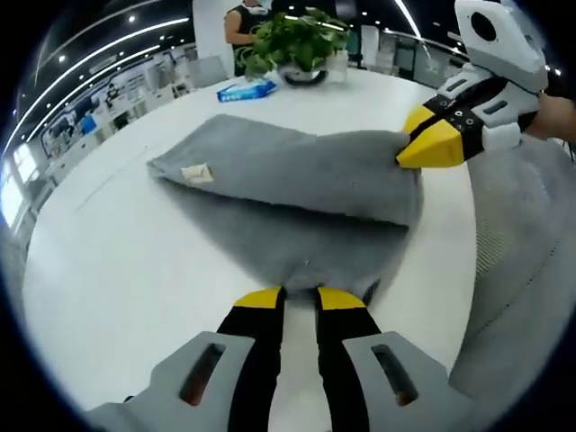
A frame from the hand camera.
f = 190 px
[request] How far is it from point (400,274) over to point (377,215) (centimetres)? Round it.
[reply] Around 5 centimeters
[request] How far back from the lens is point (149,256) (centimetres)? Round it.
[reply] Around 14 centimeters
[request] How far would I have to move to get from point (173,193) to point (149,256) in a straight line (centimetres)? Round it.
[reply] Around 9 centimeters
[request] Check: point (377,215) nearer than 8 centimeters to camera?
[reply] No
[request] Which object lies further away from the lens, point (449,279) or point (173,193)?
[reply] Point (173,193)
